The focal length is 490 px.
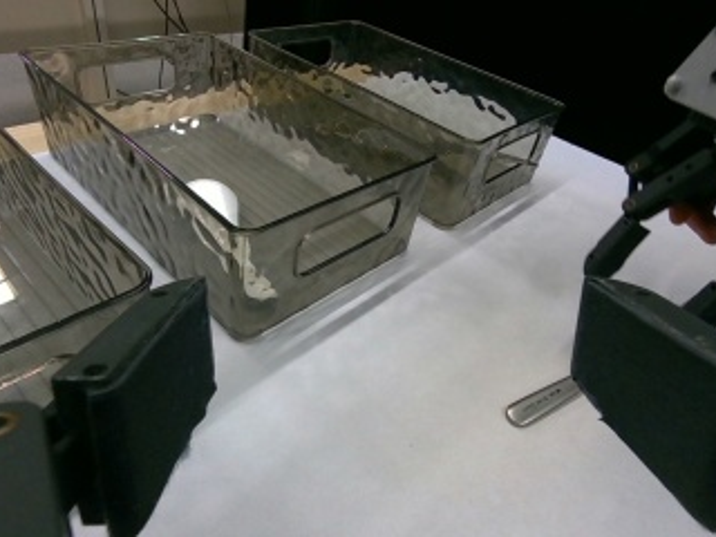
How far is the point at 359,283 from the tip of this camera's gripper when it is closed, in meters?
0.205

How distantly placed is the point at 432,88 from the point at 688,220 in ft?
0.959

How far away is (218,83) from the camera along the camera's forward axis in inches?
17.43

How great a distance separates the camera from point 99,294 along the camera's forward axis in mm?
244

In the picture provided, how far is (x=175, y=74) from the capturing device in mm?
424

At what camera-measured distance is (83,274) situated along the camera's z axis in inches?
9.79

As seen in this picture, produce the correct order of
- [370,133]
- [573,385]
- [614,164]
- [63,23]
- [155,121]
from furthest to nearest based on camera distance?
[63,23] → [614,164] → [155,121] → [370,133] → [573,385]

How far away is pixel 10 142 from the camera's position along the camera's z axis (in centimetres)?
24.2

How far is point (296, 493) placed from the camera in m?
0.207

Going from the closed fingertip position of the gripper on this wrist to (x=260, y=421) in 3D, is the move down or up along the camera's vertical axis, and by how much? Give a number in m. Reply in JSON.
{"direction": "down", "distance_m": 0.065}

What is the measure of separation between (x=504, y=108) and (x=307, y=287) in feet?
0.989

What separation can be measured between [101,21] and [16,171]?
1.480 meters

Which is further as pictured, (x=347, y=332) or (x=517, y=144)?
(x=517, y=144)

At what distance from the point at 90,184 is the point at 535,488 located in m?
0.331

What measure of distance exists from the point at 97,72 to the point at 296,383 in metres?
0.301

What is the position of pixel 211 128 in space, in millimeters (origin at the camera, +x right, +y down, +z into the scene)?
(-135, -129, 447)

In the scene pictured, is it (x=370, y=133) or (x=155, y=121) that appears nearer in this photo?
(x=370, y=133)

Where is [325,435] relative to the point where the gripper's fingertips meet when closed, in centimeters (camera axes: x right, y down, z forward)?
(-2.4, 7.2, 11.7)

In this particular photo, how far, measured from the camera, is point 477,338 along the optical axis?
11.66 inches

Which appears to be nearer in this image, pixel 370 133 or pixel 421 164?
pixel 421 164

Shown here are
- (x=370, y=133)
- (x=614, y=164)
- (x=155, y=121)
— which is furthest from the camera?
(x=614, y=164)

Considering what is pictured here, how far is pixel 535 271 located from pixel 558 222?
0.277ft

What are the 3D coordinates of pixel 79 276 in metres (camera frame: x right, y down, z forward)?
(-0.149, 0.004, 0.259)

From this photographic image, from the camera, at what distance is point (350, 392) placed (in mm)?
252

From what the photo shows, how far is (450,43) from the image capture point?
41.90 inches

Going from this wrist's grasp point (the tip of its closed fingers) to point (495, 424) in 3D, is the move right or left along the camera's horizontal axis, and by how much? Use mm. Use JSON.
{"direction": "right", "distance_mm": 62}

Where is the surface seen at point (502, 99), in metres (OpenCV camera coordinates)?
(0.138, -0.162, 0.464)
